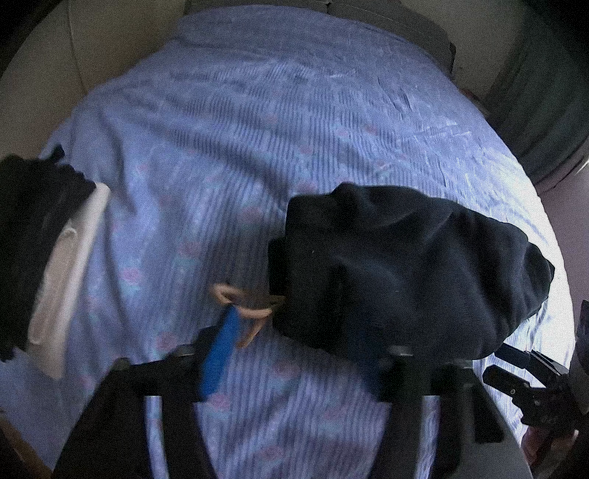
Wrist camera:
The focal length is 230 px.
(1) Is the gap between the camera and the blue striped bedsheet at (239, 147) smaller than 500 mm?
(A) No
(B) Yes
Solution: B
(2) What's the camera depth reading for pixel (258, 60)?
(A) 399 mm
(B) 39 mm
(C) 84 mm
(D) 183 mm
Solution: A
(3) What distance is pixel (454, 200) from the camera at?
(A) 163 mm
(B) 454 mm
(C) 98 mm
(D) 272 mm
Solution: D
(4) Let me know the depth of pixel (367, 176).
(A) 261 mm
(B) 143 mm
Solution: A
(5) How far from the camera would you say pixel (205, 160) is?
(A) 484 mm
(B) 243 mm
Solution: B
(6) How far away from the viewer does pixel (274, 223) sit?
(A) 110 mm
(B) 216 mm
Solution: B
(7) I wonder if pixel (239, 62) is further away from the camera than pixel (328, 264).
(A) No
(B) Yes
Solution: B
